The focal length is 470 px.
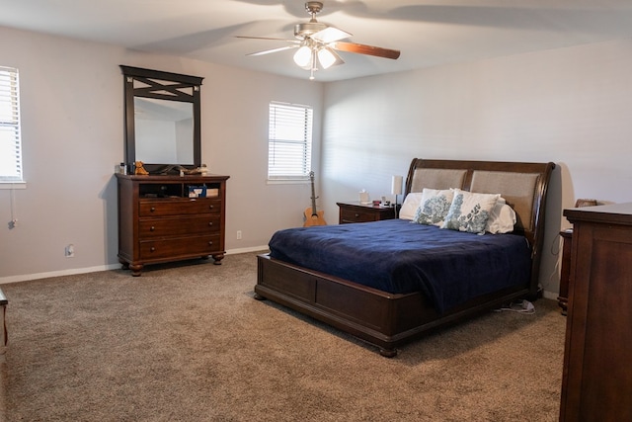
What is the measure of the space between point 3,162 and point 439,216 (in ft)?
13.9

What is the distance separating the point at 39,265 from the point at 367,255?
3449 mm

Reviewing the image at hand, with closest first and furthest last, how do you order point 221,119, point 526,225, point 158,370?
point 158,370, point 526,225, point 221,119

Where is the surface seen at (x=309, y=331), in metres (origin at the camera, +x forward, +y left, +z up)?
(3.53, 0.05, -0.90)

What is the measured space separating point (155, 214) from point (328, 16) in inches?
105

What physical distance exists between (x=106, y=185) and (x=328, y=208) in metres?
3.13

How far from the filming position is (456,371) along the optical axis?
116 inches

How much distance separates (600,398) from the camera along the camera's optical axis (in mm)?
1446

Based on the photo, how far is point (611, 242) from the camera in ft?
4.58

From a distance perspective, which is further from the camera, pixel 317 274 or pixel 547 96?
pixel 547 96

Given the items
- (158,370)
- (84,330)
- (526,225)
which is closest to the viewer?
(158,370)

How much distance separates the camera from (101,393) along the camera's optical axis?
8.34 ft

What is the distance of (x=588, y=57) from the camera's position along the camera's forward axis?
4.31 metres

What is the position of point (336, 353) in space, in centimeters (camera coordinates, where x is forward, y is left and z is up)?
(316, -13, -95)

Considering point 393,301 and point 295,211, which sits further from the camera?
point 295,211

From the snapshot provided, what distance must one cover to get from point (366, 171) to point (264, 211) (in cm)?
151

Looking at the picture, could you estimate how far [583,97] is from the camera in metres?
4.36

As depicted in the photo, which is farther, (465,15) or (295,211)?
(295,211)

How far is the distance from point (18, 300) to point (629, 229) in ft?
14.4

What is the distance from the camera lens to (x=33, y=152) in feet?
15.2

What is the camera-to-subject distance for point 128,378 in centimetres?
273

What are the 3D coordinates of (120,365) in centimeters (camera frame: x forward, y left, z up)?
(289, 119, -94)

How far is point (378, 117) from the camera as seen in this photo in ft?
20.3
